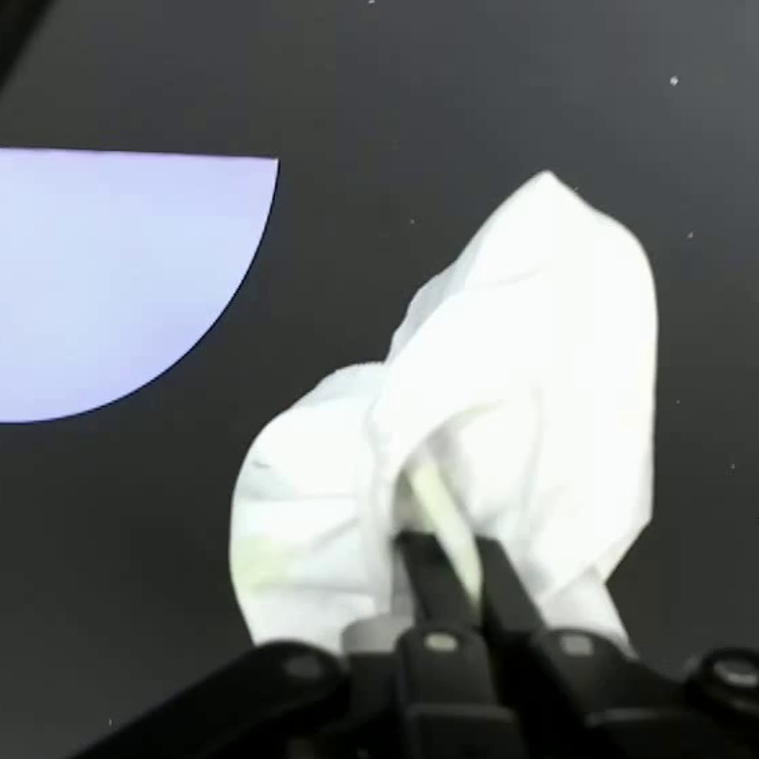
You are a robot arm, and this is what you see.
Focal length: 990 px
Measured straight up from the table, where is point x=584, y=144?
about 0 mm
